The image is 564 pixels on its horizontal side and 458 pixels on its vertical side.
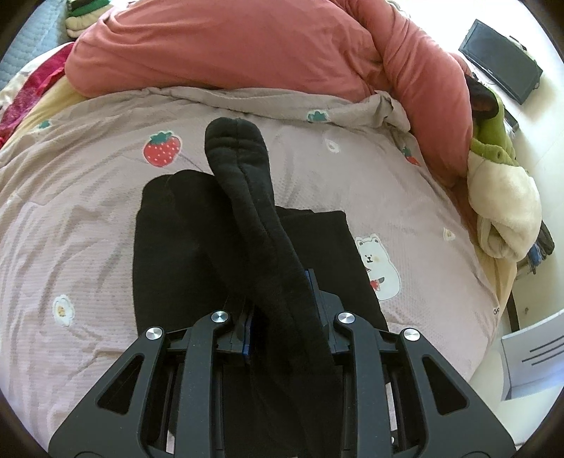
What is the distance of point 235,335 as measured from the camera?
0.238 ft

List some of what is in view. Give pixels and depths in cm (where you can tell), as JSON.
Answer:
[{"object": "dark screen", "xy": [500, 70]}, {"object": "bunched pink duvet", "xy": [246, 46], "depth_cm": 25.9}, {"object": "black garment", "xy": [169, 254]}, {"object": "pinkish printed bed cover", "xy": [71, 211]}]

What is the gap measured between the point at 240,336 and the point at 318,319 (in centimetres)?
3.0

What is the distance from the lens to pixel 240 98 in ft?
1.032

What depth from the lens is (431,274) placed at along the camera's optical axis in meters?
0.271

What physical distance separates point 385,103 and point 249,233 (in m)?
0.439

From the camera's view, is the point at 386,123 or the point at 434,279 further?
the point at 386,123

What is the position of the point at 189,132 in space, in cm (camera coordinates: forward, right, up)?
(29.0, -14.1, 14.1)

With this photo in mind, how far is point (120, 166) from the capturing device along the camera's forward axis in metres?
0.230

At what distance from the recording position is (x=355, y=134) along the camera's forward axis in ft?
1.327

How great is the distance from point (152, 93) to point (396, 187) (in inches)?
19.25

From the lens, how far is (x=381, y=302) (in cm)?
23.1

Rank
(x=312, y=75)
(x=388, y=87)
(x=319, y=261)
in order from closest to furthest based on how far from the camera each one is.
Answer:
(x=319, y=261), (x=312, y=75), (x=388, y=87)

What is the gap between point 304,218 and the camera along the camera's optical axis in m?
0.230

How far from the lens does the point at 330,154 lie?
346mm

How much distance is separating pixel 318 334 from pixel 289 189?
22.9 cm

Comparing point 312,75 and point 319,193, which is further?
point 312,75

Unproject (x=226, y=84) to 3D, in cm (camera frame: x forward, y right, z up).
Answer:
(31.3, -9.7, 24.5)
